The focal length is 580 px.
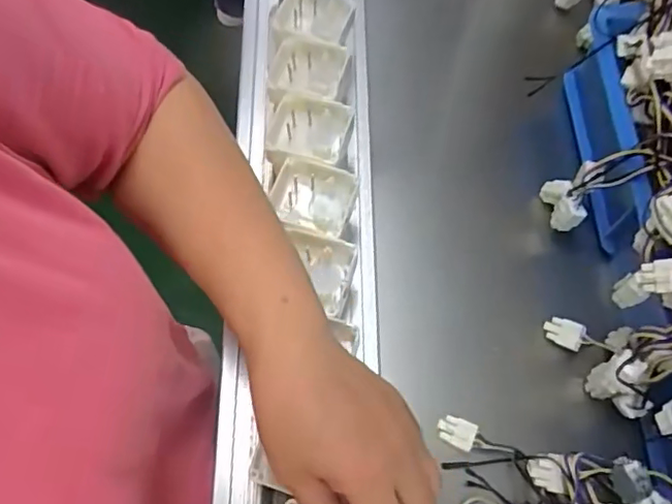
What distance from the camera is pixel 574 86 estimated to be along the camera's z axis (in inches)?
26.00

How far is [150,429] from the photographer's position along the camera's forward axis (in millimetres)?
270

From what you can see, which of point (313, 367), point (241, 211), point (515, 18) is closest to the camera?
point (313, 367)

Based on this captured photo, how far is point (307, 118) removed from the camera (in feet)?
1.378

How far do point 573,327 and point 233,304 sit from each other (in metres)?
0.327

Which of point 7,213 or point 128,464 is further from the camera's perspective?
point 128,464

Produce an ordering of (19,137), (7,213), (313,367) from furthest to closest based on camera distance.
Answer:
(313,367), (19,137), (7,213)

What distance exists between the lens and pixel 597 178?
1.665 ft

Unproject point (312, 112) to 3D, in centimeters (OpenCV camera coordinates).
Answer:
(-1.7, -10.0, 41.7)

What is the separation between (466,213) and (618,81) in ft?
2.043

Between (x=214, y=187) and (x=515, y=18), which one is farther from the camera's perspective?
(x=515, y=18)

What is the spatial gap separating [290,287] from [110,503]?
0.416 ft

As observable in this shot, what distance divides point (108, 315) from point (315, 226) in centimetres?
16.9

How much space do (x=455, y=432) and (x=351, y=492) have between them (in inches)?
8.90

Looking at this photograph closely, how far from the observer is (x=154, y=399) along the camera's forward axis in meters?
0.271

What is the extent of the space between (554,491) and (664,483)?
0.236 ft

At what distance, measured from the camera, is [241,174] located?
33.4 cm

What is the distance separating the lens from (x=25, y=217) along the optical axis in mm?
219

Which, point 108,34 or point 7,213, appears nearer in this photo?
point 7,213

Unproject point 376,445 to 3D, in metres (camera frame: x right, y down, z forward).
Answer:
(0.019, 0.091, 0.273)

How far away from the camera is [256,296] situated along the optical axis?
0.299 metres

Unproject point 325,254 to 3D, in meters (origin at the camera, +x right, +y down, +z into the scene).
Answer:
(-0.007, 0.002, 0.373)

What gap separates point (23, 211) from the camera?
0.718 feet
